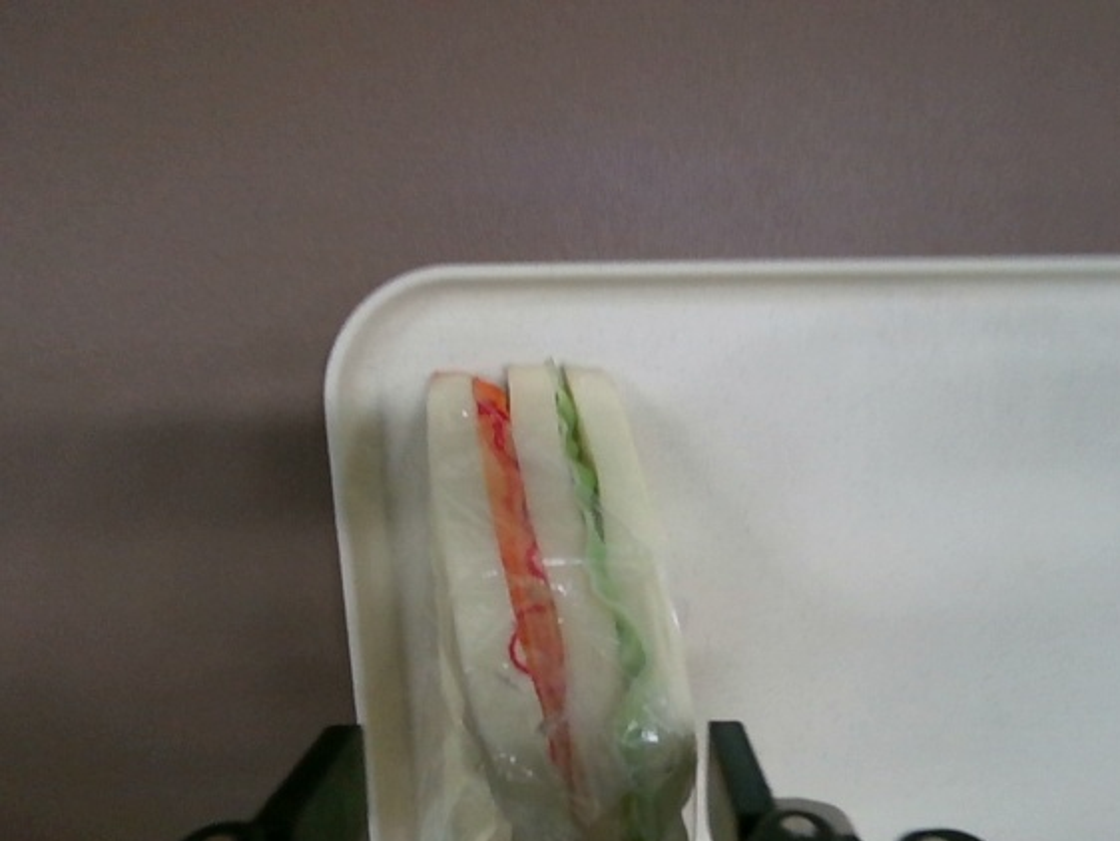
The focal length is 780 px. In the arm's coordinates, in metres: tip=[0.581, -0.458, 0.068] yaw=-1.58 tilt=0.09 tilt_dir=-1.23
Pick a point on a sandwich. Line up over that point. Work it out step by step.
Sandwich: pixel (560, 656)
Spot straight below the gripper: (586, 736)
Error right in the image ≈ -0.005 m
Error up in the image ≈ 0.018 m
Image right, in the arm's axes = (cos(yaw), sin(yaw)) = (cos(-1.58), sin(-1.58)) = (-0.009, -1.000)
Image up, in the arm's axes = (-sin(yaw), cos(yaw)) = (1.000, -0.009)
Move = error right · image right + error up · image up = -0.005 · (-0.009, -1.000) + 0.018 · (1.000, -0.009) = (0.018, 0.005) m
New position = tip + move = (0.581, -0.458) + (0.018, 0.005) = (0.599, -0.453) m
Distance to move = √(0.018² + 0.005²) = 0.019 m
Lined up already (within 0.02 m)? 0.019 < 0.02, so yes
